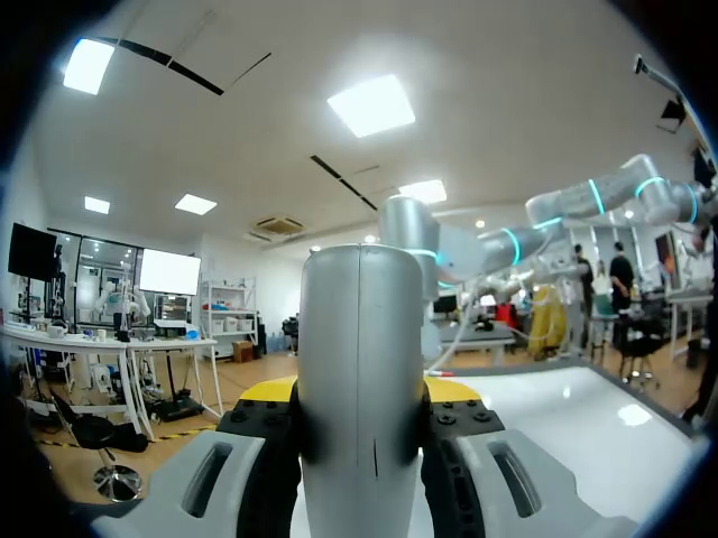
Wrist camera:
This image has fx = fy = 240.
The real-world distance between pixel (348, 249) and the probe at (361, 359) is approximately 0.04 m.
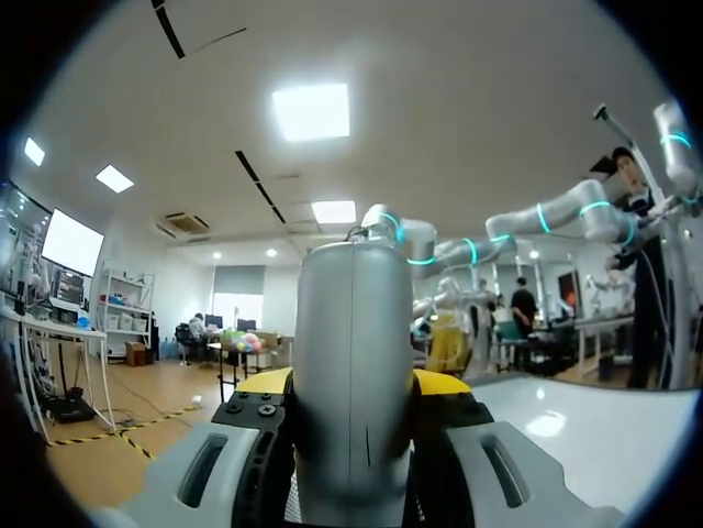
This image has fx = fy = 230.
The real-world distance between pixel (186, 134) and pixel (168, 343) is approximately 4.14 m.
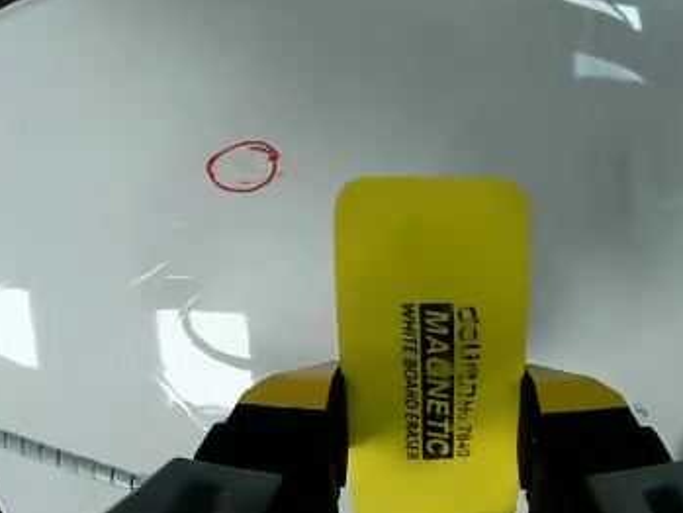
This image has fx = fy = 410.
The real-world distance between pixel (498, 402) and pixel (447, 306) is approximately 0.03 m.
